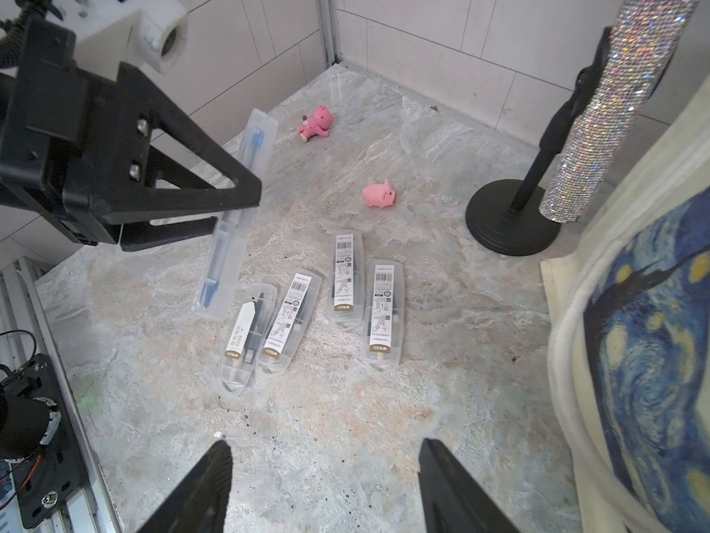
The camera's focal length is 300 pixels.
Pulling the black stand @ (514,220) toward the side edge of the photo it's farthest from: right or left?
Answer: left
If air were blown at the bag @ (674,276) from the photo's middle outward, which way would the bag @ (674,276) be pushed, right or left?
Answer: right
